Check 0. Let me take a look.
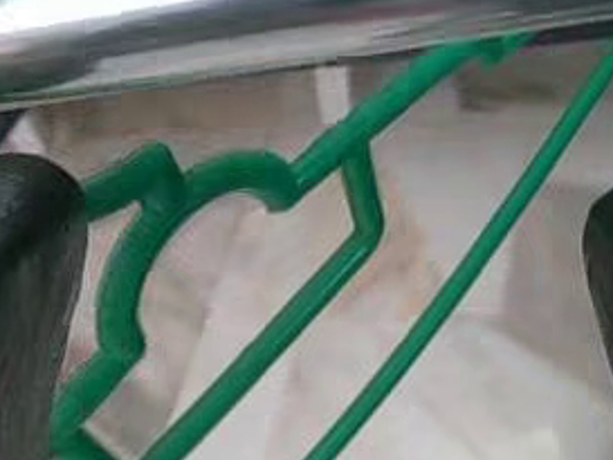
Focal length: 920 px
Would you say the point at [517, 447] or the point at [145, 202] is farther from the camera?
the point at [517, 447]
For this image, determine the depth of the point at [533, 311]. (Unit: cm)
around 100.2 centimeters
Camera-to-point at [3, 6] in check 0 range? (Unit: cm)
around 9.9 centimeters
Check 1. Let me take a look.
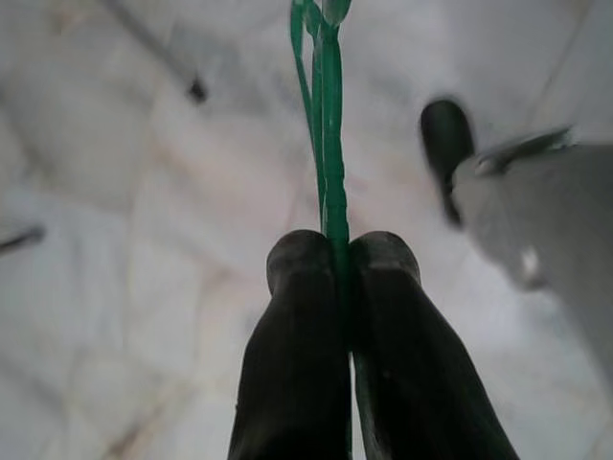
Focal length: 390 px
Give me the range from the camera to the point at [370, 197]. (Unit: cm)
around 59.2 centimeters
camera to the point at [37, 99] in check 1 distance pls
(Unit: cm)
around 75.1 centimeters
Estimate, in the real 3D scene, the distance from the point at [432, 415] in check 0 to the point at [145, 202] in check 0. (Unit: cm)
around 86.2 centimeters
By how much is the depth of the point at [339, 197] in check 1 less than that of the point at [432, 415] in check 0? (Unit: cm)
86.4 centimeters
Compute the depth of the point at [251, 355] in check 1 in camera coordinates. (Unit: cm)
around 6.5 centimeters
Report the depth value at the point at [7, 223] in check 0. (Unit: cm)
around 8.7 centimeters
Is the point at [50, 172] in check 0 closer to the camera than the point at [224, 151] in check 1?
yes
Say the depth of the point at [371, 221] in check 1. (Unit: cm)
around 59.8 centimeters
